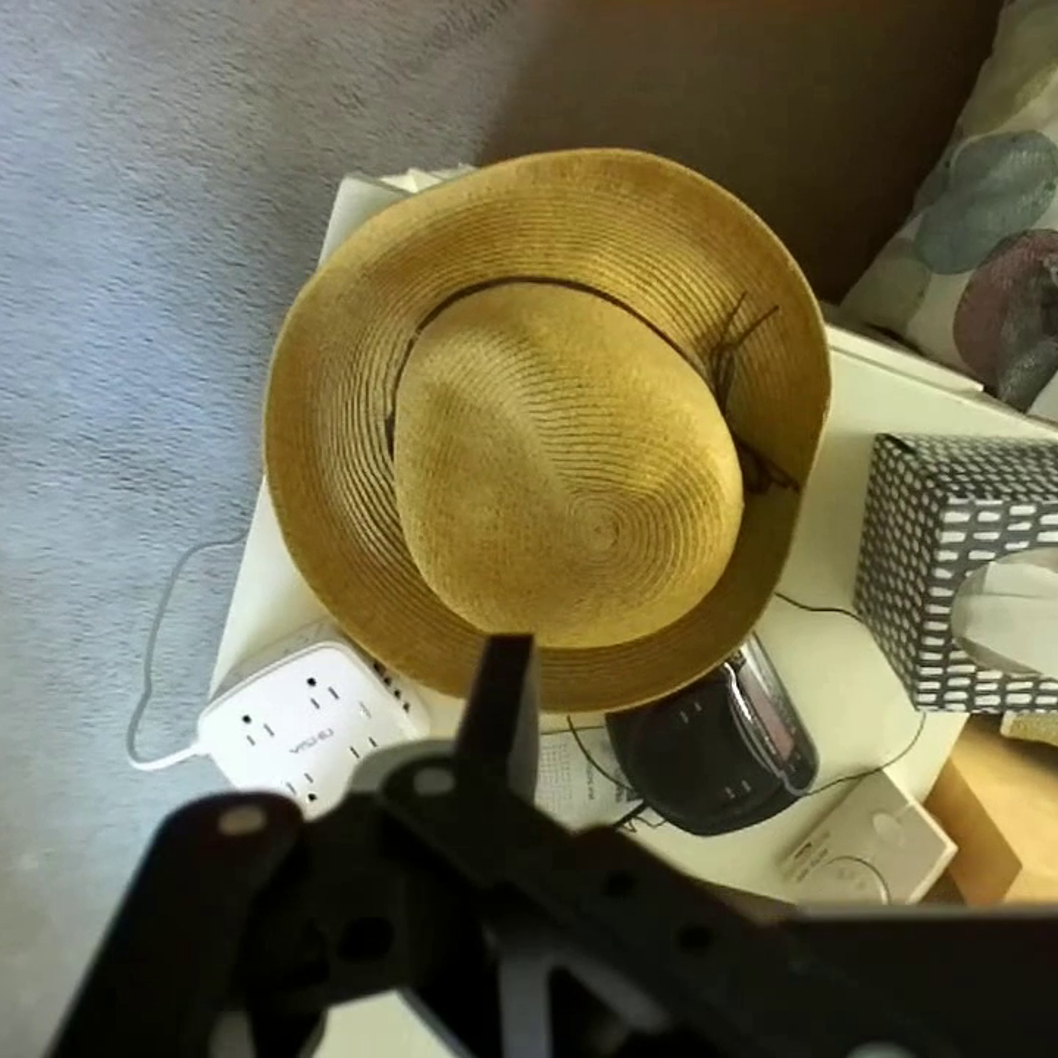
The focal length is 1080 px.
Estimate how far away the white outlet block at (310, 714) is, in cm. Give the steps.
Physical size ≈ 11.8 cm
Opposite edges: (226, 778), (379, 663)
Apparent size = √((379 - 226)² + (778 - 663)²) = 191 px
Depth = focal length × physical size / apparent size = 1080 × 11.8 / 191 = 66.7 cm
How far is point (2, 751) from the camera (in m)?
1.451
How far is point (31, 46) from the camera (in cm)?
116.0
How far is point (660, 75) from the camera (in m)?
1.198
